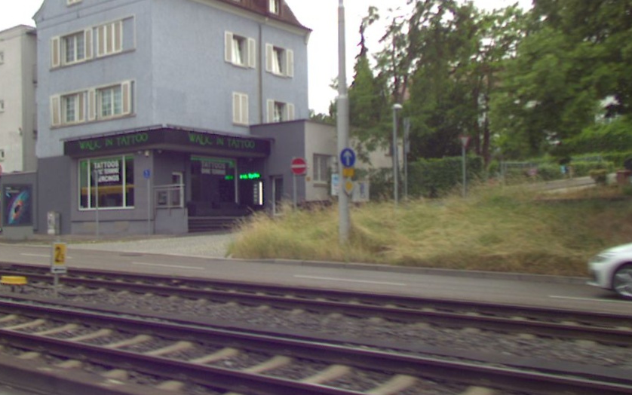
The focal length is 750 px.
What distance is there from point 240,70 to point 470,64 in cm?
1483

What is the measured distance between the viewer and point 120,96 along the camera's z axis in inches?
1413

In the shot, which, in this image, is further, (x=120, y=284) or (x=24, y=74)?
(x=24, y=74)

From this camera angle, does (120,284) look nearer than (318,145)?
Yes

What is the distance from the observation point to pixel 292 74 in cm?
4355

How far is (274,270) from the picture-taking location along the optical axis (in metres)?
20.5

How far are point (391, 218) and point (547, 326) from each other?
1574 cm

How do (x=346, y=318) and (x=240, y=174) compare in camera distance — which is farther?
(x=240, y=174)

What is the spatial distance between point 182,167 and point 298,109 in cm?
1049

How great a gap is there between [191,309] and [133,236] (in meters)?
24.5

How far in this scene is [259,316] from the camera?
10469mm

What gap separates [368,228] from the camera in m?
23.6

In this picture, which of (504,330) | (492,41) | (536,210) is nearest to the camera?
(504,330)

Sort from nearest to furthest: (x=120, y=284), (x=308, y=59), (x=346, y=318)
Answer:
1. (x=346, y=318)
2. (x=120, y=284)
3. (x=308, y=59)

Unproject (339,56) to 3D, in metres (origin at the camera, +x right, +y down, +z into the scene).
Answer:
(0.65, -4.18, 23.25)

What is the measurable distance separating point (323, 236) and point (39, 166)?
91.5 feet

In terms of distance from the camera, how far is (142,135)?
33.9 m

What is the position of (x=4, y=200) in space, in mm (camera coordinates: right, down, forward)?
(-17512, 200, 40330)

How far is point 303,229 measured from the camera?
26.5 meters

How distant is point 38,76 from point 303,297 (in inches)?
1519

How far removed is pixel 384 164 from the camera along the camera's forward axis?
4500 cm

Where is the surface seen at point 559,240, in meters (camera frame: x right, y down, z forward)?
(5.97, 1.04, 19.78)

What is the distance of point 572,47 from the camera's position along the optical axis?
70.9ft
